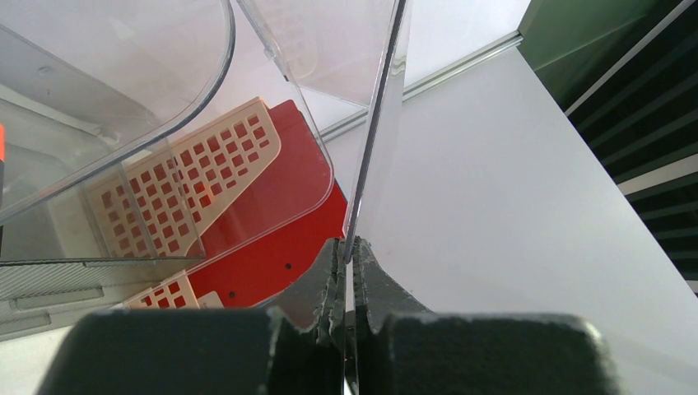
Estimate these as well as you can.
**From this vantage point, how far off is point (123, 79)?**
13.3 in

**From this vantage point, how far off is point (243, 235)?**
17.1 in

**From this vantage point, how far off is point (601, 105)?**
64.6 in

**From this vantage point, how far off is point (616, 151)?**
66.7 in

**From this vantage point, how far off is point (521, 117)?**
37.4 in

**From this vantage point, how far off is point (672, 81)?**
52.0 in

